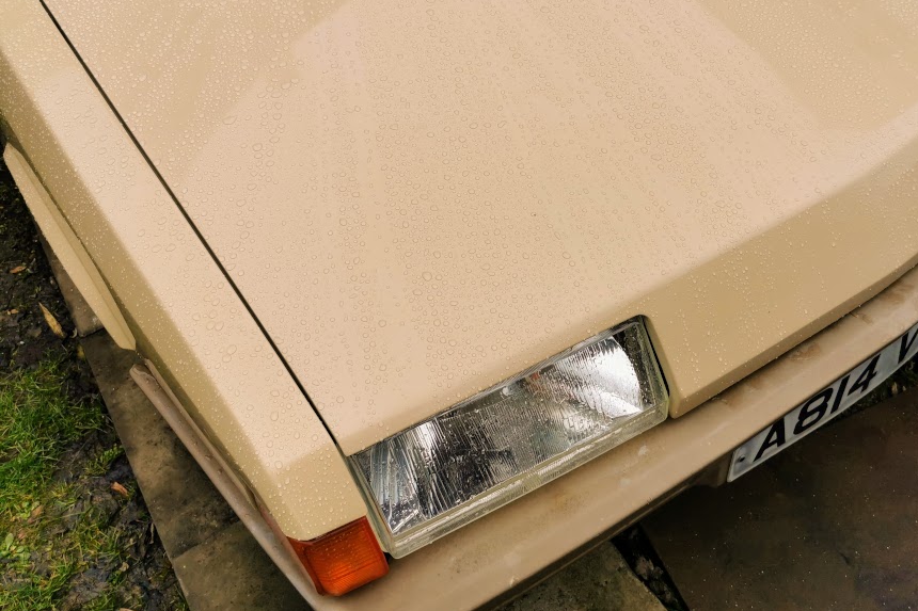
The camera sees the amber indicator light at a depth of 1.19 m.
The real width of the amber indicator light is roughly 0.08 m.
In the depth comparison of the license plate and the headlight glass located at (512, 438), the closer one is the headlight glass.
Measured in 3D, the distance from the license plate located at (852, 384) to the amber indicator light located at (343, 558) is 0.63 m.
